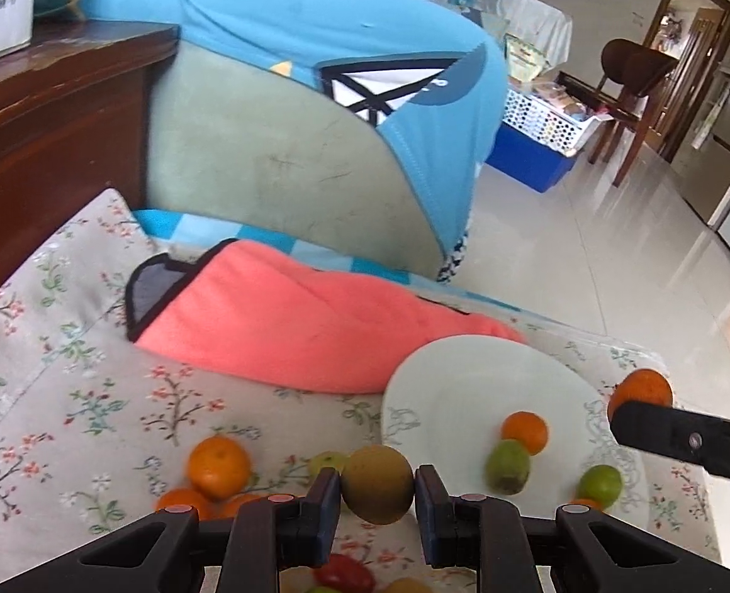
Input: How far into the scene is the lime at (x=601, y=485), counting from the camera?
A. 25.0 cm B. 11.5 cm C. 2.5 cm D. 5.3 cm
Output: A
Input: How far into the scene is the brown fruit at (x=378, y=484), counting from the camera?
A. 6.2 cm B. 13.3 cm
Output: B
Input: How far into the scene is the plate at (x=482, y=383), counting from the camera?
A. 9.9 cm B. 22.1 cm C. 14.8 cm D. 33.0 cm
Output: D
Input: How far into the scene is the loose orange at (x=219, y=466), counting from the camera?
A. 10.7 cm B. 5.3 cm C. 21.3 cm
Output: C
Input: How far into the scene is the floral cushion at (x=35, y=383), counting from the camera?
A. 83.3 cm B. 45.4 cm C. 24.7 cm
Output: C
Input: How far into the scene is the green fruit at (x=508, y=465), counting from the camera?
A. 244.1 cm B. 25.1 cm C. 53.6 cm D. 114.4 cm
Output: B
